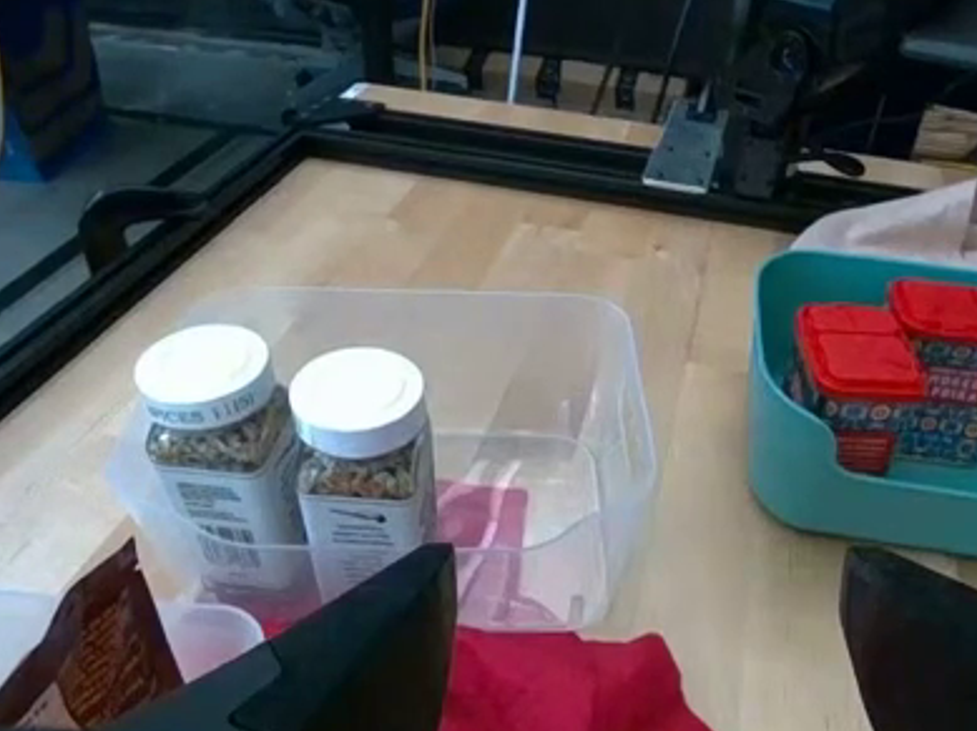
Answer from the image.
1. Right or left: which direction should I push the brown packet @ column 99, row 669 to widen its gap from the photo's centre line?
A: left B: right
A: left
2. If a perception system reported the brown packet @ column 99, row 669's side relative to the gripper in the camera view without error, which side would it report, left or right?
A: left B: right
A: left
